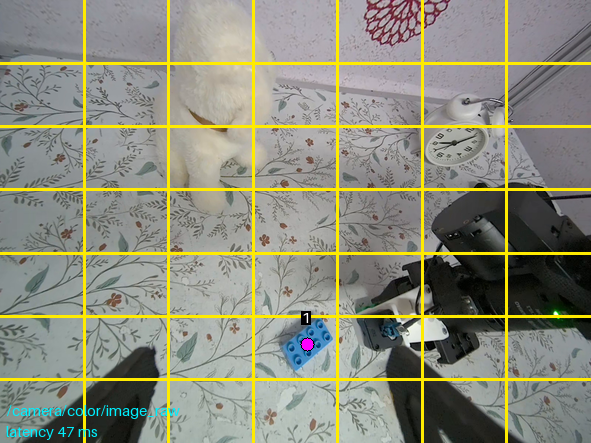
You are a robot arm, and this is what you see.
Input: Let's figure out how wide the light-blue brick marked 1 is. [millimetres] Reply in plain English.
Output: Probably around 33 mm.
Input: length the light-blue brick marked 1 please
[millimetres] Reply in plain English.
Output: Somewhere around 63 mm.
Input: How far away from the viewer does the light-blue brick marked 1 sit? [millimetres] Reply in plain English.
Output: Its depth is about 315 mm.
